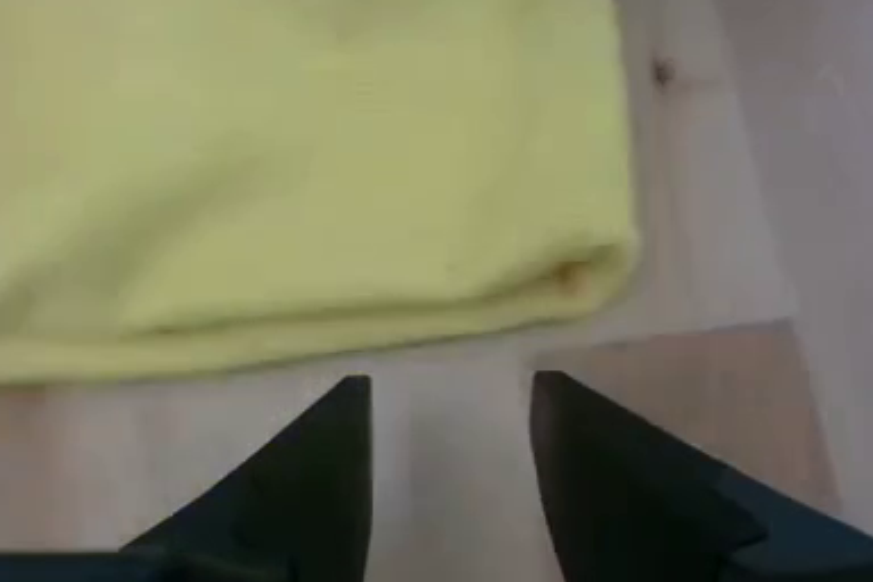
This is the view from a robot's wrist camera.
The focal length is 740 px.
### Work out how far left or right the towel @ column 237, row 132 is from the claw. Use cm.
left: 3.6

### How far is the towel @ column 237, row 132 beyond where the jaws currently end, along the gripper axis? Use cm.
4.0

